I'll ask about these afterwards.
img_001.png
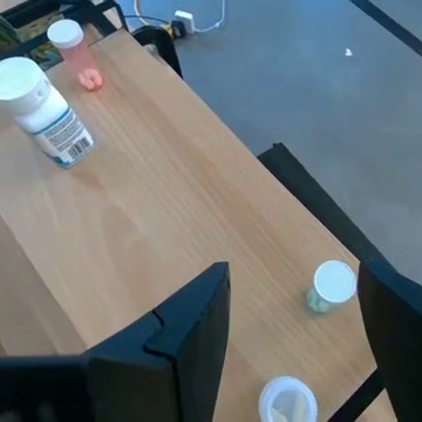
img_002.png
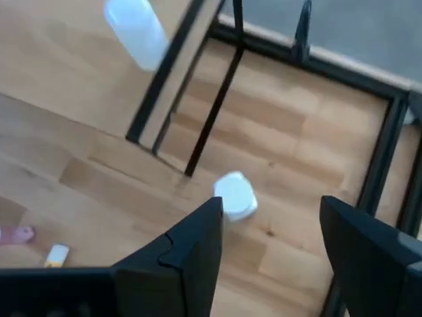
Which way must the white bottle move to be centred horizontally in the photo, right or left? Right.
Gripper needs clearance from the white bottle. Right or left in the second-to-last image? Right.
